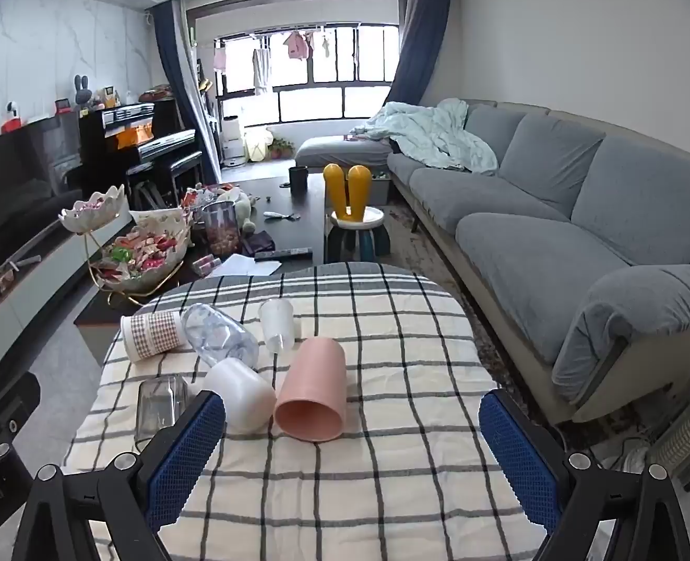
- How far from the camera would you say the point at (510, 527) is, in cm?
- 20.8 centimetres
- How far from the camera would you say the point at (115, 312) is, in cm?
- 67.1 centimetres
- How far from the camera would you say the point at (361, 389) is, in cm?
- 37.6 centimetres
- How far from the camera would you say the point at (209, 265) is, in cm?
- 81.0 centimetres
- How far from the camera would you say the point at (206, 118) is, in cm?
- 301.9 centimetres
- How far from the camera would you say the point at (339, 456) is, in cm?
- 29.9 centimetres
